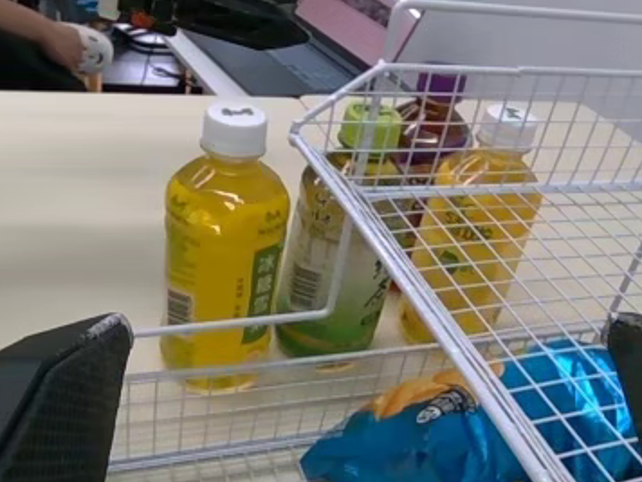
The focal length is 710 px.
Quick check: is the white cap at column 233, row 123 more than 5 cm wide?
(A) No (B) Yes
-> A
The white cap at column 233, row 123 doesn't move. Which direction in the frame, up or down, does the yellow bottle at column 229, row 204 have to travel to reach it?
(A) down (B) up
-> B
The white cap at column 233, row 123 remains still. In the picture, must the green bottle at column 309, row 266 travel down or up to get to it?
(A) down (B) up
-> B
